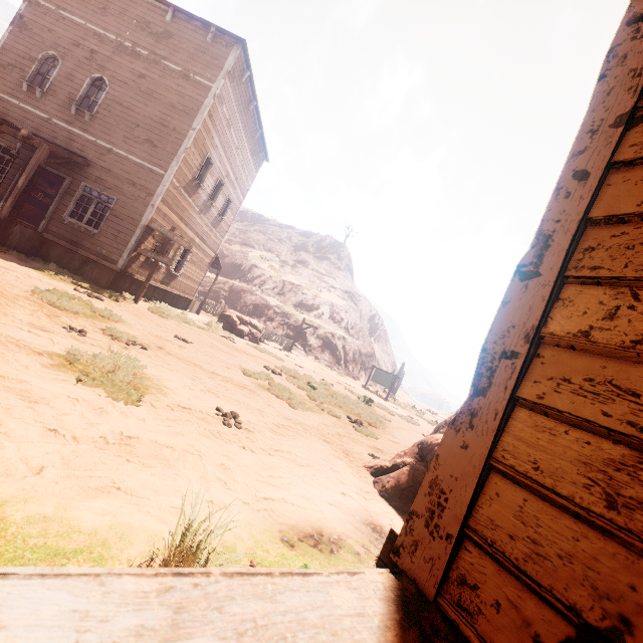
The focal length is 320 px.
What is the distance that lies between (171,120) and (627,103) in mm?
15050

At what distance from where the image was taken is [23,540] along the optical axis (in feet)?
5.39

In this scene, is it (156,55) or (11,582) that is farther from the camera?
(156,55)

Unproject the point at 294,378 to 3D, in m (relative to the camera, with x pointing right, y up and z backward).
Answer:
(-1.07, -2.29, -12.98)

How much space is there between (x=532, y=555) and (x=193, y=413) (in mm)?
4382

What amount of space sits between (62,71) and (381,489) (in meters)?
17.9

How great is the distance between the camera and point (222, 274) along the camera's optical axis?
38156 millimetres

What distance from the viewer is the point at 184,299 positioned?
19031mm

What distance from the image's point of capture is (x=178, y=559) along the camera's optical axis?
1.73 metres

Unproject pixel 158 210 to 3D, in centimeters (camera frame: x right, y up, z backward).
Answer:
(-640, 435, -1260)

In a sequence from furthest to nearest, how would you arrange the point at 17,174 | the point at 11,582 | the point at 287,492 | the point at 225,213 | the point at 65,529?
the point at 225,213, the point at 17,174, the point at 287,492, the point at 65,529, the point at 11,582

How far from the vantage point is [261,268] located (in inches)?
1523

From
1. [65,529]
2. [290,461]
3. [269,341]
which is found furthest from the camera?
[269,341]

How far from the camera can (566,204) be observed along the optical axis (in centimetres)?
112

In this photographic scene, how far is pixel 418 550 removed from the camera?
103cm

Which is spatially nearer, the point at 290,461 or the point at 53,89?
the point at 290,461

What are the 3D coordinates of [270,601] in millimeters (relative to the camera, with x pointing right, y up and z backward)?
(-108, -596, -685)

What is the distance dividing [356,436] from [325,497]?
164 inches

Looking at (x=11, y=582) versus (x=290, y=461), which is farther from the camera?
(x=290, y=461)

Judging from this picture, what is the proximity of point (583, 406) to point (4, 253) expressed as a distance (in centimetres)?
1378

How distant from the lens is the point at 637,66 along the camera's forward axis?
1123 millimetres

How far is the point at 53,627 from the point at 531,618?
100cm

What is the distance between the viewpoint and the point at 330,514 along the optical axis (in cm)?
344
